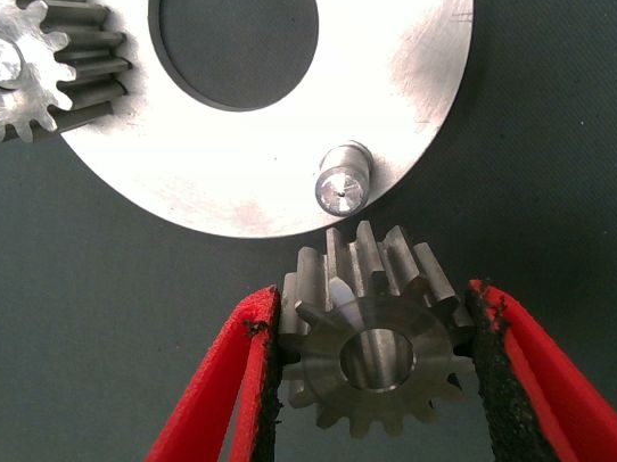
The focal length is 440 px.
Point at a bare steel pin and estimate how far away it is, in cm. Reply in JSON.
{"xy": [343, 178], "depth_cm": 11.4}
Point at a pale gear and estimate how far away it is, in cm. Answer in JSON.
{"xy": [35, 59], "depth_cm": 10.6}
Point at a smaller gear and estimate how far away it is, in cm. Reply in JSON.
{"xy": [371, 341], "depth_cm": 8.9}
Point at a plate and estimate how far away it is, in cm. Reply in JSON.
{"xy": [422, 30], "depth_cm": 12.5}
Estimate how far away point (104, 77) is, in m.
0.12
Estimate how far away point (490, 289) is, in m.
0.08
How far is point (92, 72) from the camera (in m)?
0.11
